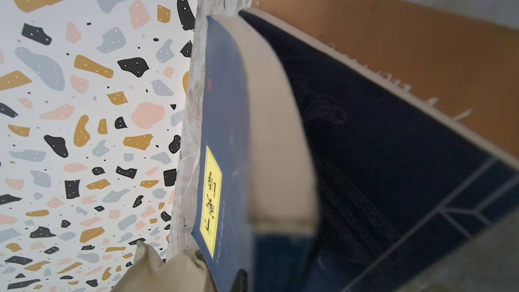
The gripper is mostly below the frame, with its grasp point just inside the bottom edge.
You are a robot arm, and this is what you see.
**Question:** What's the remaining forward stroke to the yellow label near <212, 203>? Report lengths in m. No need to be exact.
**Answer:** ~0.06m

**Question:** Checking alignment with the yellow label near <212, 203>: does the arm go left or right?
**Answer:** left

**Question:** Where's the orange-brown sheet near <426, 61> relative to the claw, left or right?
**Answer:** right

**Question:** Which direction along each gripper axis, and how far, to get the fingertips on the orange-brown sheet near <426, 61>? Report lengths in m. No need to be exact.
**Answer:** right: 0.05m, then up: 0.08m, then forward: 0.01m

